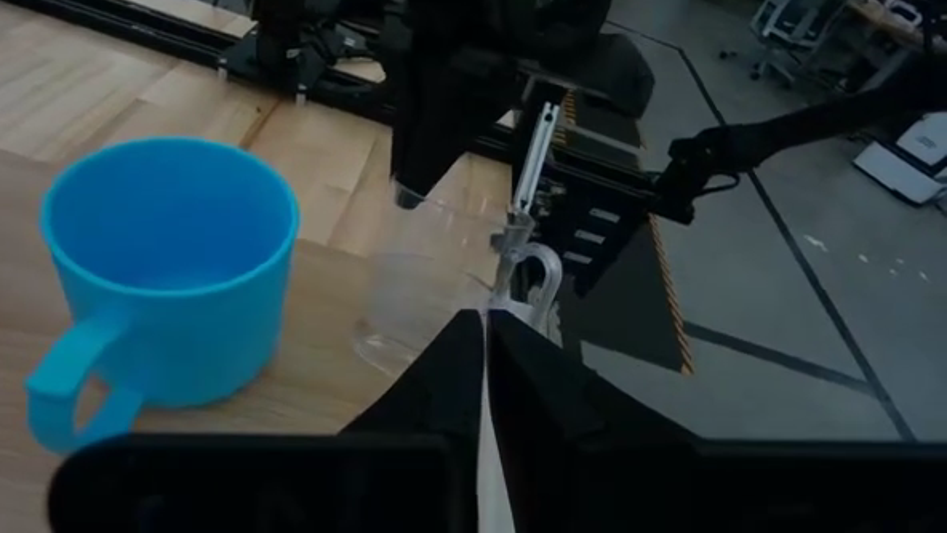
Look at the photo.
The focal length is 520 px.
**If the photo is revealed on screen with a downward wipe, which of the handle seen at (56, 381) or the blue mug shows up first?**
the blue mug

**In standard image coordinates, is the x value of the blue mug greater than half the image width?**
no

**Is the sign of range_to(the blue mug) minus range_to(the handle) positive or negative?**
positive

